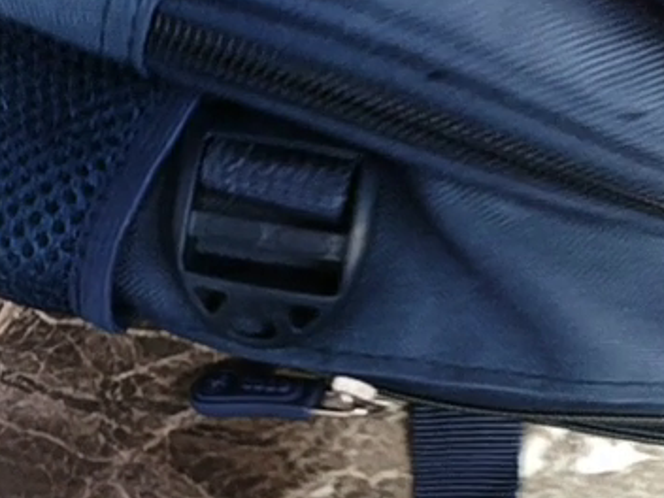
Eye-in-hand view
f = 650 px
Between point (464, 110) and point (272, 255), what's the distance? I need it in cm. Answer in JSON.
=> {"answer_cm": 3.8}
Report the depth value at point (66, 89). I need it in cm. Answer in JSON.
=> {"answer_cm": 10.8}
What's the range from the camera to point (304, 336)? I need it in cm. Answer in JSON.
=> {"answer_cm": 10.8}
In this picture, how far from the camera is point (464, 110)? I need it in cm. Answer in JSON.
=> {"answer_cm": 8.6}
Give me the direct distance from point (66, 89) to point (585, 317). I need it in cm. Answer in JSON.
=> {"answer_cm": 9.8}
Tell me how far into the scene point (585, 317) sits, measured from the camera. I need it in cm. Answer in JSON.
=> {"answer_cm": 10.1}
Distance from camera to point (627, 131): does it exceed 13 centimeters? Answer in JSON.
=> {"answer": false}
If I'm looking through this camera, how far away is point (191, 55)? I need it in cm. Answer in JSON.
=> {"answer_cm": 8.7}
